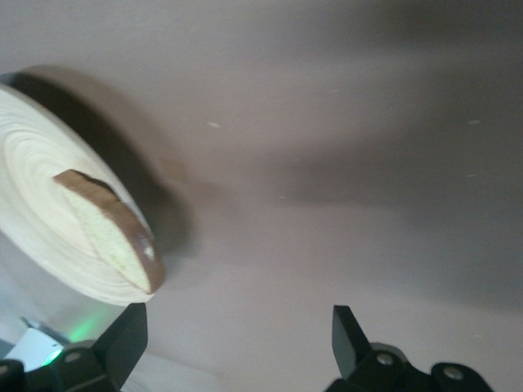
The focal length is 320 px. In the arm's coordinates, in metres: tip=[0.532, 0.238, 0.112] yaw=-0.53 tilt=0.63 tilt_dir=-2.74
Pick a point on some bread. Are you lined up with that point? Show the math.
Bread: at (111, 232)
Going straight down, the gripper lands at: (306, 194)
Offset right in the picture ≈ -0.164 m
Offset up in the picture ≈ -0.047 m
Picture right, in the arm's axes = (cos(yaw), sin(yaw)) = (cos(-0.53), sin(-0.53)) = (0.863, -0.506)
Picture up, in the arm's axes = (-sin(yaw), cos(yaw)) = (0.506, 0.863)
Move = offset right × picture right + offset up × picture up = -0.164 × (0.863, -0.506) + (-0.047) × (0.506, 0.863) = (-0.165, 0.042) m
Goal = tip + move = (0.532, 0.238) + (-0.165, 0.042) = (0.367, 0.280) m
Distance to move = √((-0.165)² + 0.042²) = 0.170 m
Lined up (within 0.02 m)? 0.170 ≥ 0.02, so no
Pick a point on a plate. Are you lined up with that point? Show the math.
Plate: at (33, 189)
Going straight down, the gripper lands at: (306, 194)
Offset right in the picture ≈ -0.340 m
Offset up in the picture ≈ -0.069 m
Picture right, in the arm's axes = (cos(yaw), sin(yaw)) = (cos(-0.53), sin(-0.53)) = (0.863, -0.506)
Picture up, in the arm's axes = (-sin(yaw), cos(yaw)) = (0.506, 0.863)
Move = offset right × picture right + offset up × picture up = -0.340 × (0.863, -0.506) + (-0.069) × (0.506, 0.863) = (-0.328, 0.112) m
Goal = tip + move = (0.532, 0.238) + (-0.328, 0.112) = (0.204, 0.350) m
Distance to move = √((-0.328)² + 0.112²) = 0.347 m
Lined up (within 0.02 m)? 0.347 ≥ 0.02, so no
